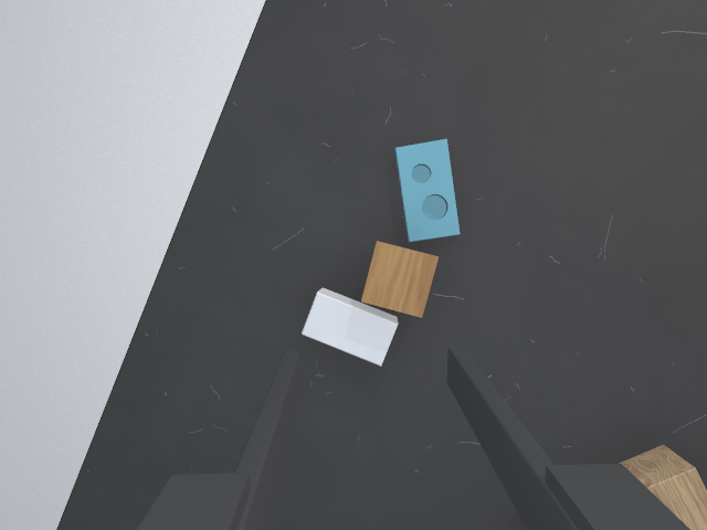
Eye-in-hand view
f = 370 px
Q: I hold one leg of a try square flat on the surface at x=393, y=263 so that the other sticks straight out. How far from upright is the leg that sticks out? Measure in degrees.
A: 0°.
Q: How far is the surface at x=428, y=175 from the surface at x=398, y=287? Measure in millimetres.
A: 85 mm.
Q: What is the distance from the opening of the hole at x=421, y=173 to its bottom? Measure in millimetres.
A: 5 mm.
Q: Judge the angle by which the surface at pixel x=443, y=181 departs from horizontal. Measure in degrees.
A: 0°.
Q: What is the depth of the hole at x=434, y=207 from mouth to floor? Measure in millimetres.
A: 6 mm.
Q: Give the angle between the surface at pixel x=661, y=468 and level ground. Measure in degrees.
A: 90°.
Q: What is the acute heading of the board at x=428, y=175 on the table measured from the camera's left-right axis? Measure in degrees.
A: 81°.
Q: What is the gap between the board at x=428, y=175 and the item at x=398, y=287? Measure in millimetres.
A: 4 mm.
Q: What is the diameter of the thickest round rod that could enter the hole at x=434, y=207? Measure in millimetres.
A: 17 mm.
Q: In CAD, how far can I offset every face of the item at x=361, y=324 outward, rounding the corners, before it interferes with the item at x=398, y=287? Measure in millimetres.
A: 7 mm.
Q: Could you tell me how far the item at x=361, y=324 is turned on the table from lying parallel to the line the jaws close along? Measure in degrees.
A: 22°.
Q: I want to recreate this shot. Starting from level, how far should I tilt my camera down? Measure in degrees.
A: 84°.
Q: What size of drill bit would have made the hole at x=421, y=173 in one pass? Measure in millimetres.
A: 13 mm.
